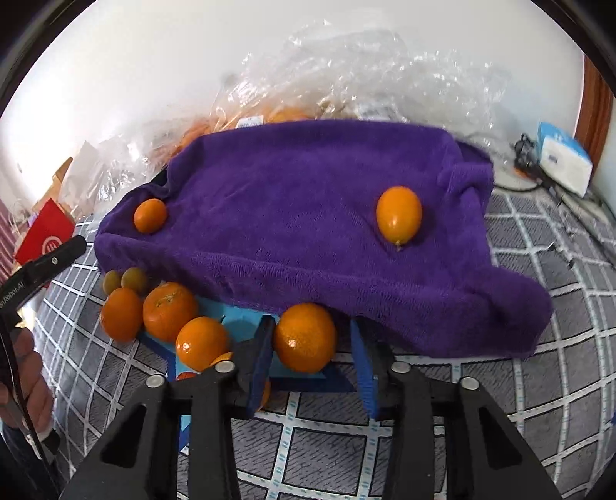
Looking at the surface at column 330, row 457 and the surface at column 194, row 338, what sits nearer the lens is the surface at column 330, row 457.
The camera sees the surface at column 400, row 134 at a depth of 21 centimetres.
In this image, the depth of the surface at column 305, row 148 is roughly 25 centimetres.
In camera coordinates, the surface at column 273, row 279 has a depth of 12 centimetres.
